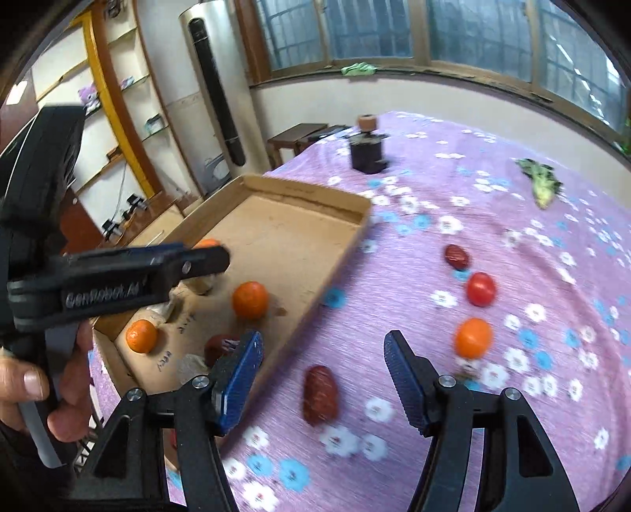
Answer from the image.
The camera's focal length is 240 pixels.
Which one is less deep in the scene, the date at pixel (320, 393) or the tomato at pixel (482, 289)?
a: the tomato
b: the date
Answer: b
Camera distance of the box at pixel (300, 231)?
a: 27.9 centimetres
b: 45.3 centimetres
c: 17.1 centimetres
d: 10.5 centimetres
Answer: a
Judging by depth only, is point (395, 407) nearer to the viewer than point (124, 235)?
a: Yes
b: No
Answer: a
Checking: how far is the tomato at pixel (482, 289) from the date at pixel (320, 393)?
a: 15.5 centimetres
b: 29.5 centimetres
c: 56.3 centimetres
Answer: a
Estimate depth: point (206, 91).
a: 30.5 centimetres
b: 125.2 centimetres
c: 61.8 centimetres
d: 253.6 centimetres
Answer: b
Where along the depth axis is point (407, 219), counting from the camera?
a: 15.2 centimetres
b: 87.6 centimetres
c: 27.3 centimetres
d: 48.9 centimetres
Answer: c
From where this photo was taken, how far away is point (412, 299)?
a: 35.9 centimetres
b: 20.6 centimetres
Answer: b
Let me know the depth of point (342, 394).
a: 8.6 centimetres
b: 16.3 centimetres
Answer: b
